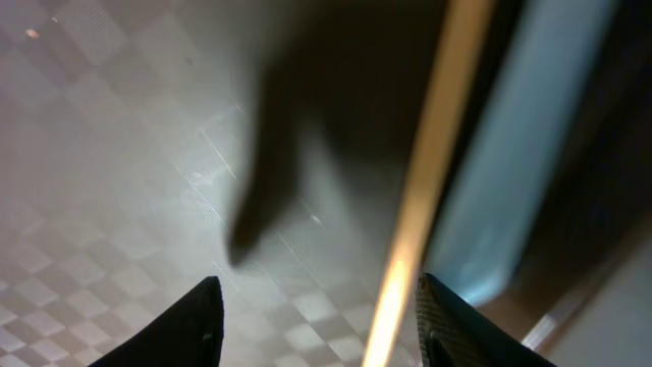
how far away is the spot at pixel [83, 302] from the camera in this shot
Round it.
~5 inches
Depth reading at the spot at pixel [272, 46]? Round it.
~3 inches
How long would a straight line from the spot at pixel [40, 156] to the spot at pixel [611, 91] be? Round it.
~6 inches
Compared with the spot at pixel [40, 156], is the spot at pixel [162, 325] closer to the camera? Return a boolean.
true
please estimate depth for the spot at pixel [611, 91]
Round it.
~3 inches
